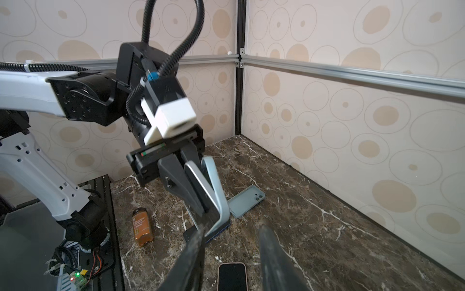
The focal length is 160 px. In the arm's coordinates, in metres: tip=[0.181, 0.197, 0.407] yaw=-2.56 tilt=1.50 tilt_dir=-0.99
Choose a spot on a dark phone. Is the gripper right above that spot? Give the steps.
Dark phone: at (231, 271)
Where the gripper would land: below the image
Gap right in the image ≈ 0.010 m
Gap up in the image ≈ 0.151 m
Image right, in the arm's axes = (cos(yaw), sin(yaw)) = (cos(-2.56), sin(-2.56)) = (-0.836, -0.549)
Image up, in the arm's axes = (-sin(yaw), cos(yaw)) = (0.549, -0.836)
Move = gap right × image right + gap up × image up = 0.010 × (-0.836, -0.549) + 0.151 × (0.549, -0.836) = (0.075, -0.132) m
Goal = tip + move = (0.181, 0.197) + (0.075, -0.132) = (0.256, 0.065) m
Length of the move = √(0.075² + (-0.132)²) = 0.152 m
Lined up (within 0.02 m)? 0.152 ≥ 0.02, so no
